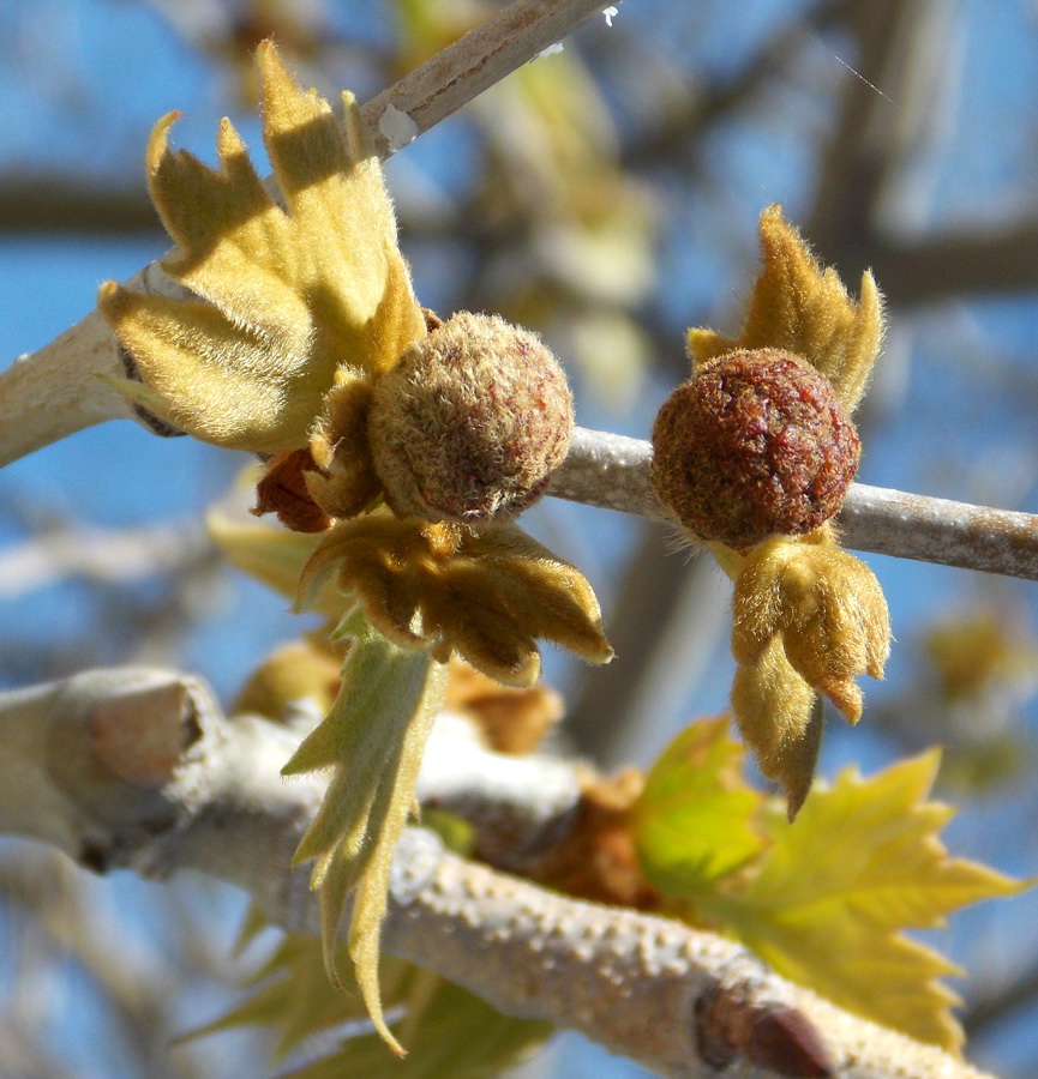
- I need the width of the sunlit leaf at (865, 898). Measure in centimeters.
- 2.0 cm
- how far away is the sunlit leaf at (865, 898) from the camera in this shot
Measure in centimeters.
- 12.0 cm
